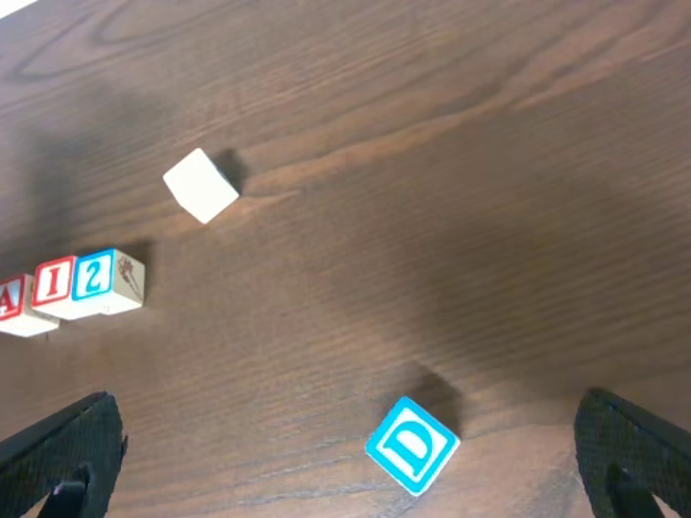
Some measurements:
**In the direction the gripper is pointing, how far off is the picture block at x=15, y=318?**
~0.174 meters

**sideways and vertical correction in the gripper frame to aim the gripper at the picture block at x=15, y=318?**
0.205 meters left; 0.084 meters down

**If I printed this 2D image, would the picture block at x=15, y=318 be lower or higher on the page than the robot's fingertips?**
higher

